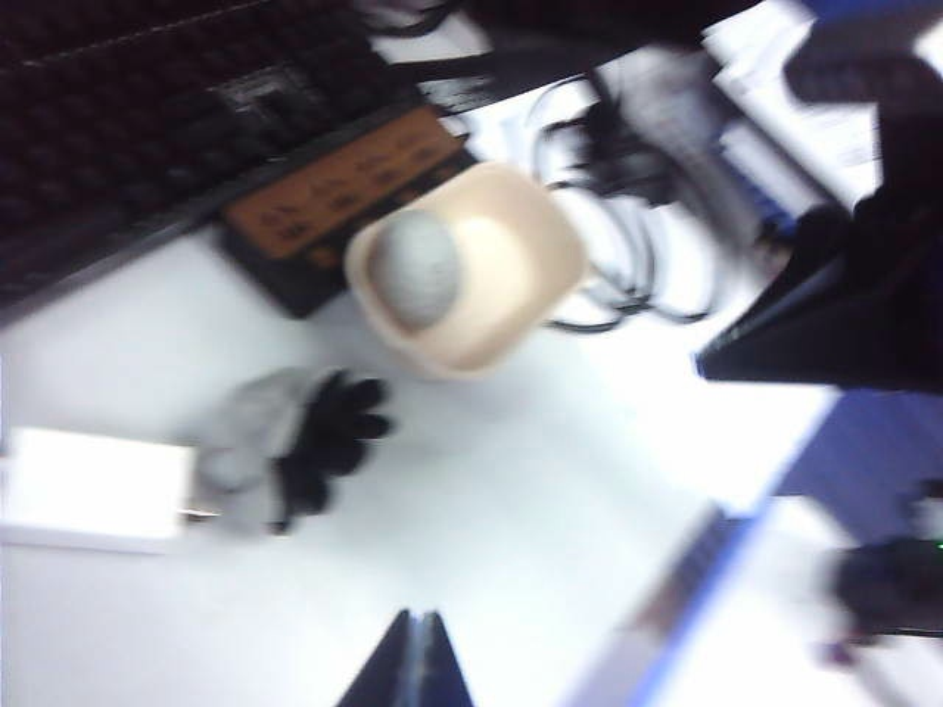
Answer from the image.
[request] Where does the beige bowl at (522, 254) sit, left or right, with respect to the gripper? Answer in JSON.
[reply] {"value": "right"}
